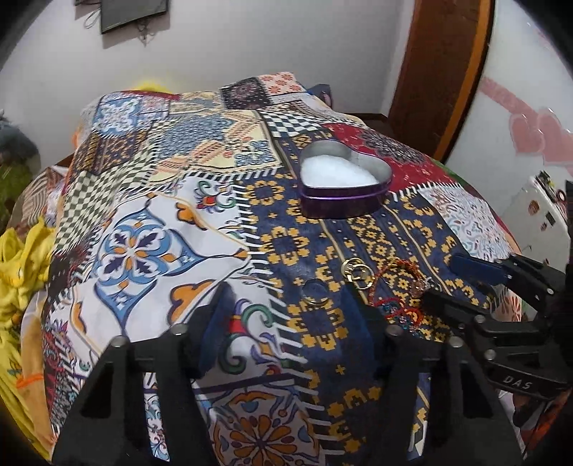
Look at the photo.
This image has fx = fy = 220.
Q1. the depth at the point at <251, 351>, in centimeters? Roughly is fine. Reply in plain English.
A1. In camera coordinates, the point at <251, 351> has a depth of 10 centimeters.

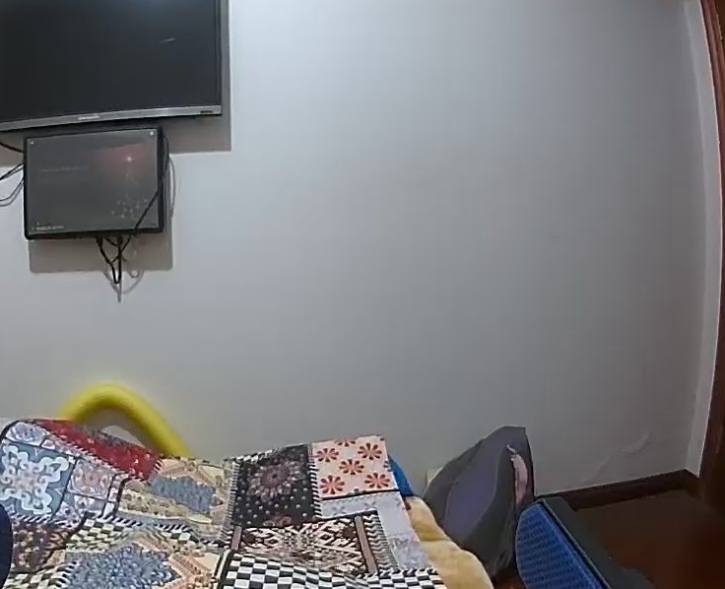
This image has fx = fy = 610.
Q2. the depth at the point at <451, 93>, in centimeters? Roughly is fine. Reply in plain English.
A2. In camera coordinates, the point at <451, 93> has a depth of 176 centimeters.

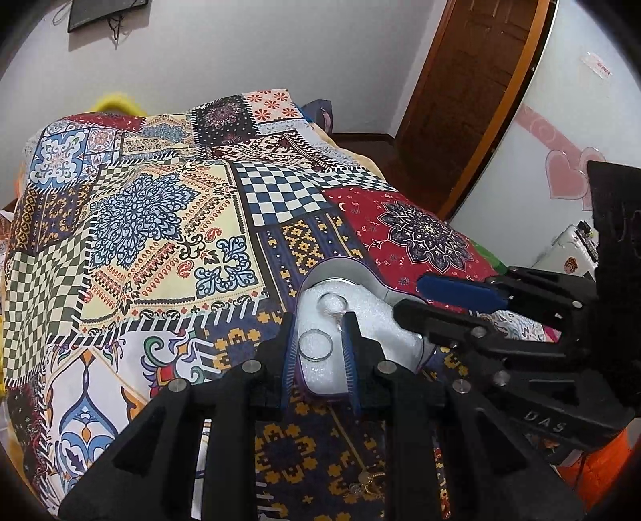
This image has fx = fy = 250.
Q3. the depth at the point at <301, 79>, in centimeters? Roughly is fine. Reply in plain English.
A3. In camera coordinates, the point at <301, 79> has a depth of 119 centimeters.

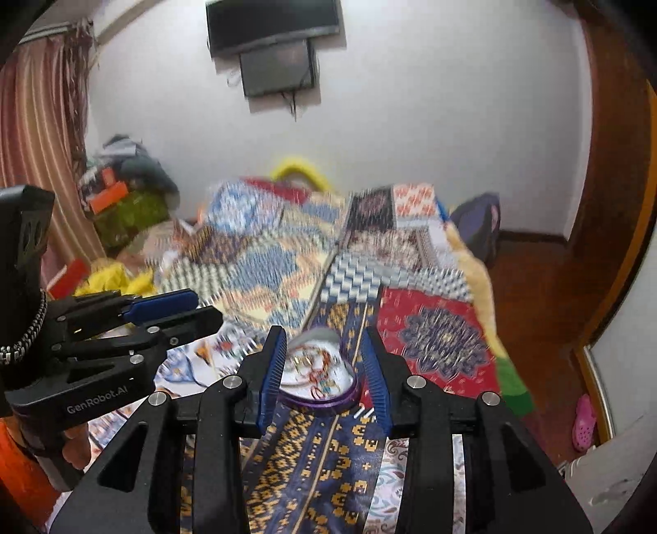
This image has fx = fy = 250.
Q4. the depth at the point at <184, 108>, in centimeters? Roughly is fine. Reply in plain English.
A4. In camera coordinates, the point at <184, 108> has a depth of 120 centimeters.

